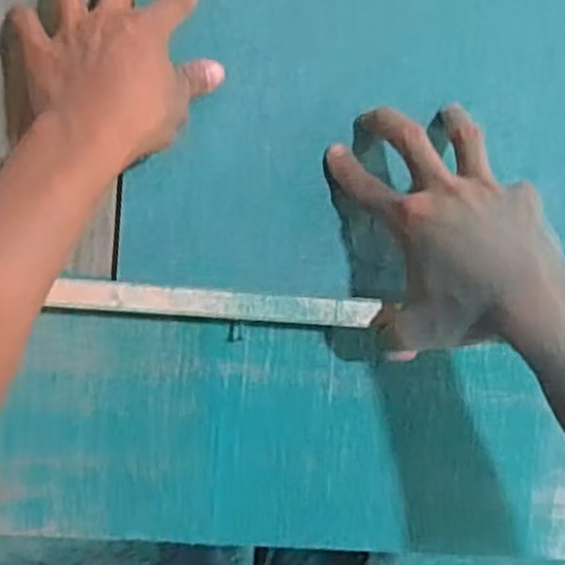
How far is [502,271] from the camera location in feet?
1.293

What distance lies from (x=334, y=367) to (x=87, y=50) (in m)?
0.259

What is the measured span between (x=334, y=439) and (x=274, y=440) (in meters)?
0.042

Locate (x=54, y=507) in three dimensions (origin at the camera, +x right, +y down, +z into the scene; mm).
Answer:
(-158, 156, 510)

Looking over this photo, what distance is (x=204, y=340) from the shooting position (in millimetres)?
522

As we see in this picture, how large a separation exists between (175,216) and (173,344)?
0.088 m

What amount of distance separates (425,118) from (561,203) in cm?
10.8

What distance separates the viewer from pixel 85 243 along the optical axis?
507 mm

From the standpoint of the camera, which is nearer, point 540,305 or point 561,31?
point 540,305

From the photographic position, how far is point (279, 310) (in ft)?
1.526

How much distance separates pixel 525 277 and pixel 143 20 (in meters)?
0.256

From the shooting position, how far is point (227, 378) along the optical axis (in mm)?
524

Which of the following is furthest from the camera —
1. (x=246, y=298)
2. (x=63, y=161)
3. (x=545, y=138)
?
(x=545, y=138)

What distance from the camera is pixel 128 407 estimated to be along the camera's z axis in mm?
519

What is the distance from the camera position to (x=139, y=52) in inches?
16.79

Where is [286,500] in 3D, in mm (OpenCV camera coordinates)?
(2, 154, 525)

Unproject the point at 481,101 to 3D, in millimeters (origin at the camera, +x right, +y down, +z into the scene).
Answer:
(132, -119, 518)

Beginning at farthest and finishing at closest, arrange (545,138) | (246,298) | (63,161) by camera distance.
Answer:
(545,138)
(246,298)
(63,161)

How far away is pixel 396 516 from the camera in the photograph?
0.530m

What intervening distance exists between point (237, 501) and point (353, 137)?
0.858 ft

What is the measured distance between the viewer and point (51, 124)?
1.262 feet
